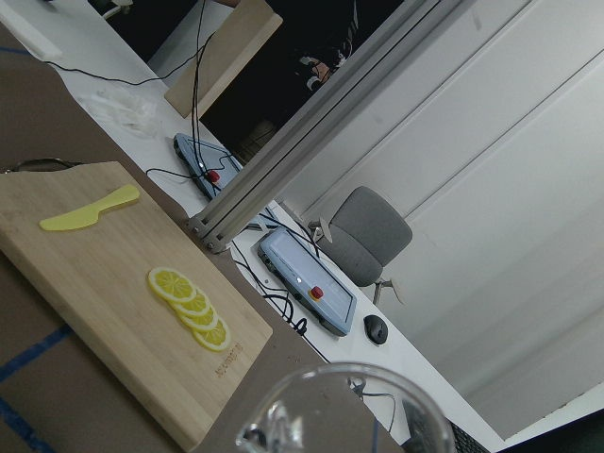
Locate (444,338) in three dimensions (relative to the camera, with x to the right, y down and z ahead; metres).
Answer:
(0.865, 0.692, 2.664)

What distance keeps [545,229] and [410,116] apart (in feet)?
3.188

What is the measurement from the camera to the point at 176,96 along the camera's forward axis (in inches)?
49.81

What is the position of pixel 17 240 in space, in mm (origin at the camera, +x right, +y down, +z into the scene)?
(-263, 14, 401)

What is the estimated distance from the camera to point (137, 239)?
531mm

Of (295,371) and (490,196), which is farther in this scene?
(490,196)

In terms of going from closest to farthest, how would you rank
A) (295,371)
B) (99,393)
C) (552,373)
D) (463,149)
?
(99,393) → (295,371) → (552,373) → (463,149)

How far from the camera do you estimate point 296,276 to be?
1024 mm

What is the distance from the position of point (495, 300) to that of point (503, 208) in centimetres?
55.0

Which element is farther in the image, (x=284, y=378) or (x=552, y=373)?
(x=552, y=373)

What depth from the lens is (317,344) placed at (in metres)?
0.939

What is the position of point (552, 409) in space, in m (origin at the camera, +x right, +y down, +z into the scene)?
(1.124, 0.830, 1.959)

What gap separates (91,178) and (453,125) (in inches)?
84.67

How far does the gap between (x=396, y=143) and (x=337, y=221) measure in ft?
2.032

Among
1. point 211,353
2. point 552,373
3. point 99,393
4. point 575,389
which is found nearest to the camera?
point 99,393

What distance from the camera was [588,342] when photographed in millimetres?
2085

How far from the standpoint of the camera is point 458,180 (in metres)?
2.414

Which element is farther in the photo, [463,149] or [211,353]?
[463,149]

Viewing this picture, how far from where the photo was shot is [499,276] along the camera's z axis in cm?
250.6

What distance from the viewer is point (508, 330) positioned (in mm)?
2511

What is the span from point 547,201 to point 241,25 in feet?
6.358

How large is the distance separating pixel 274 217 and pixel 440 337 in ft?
6.238

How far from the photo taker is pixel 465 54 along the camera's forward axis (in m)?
2.251
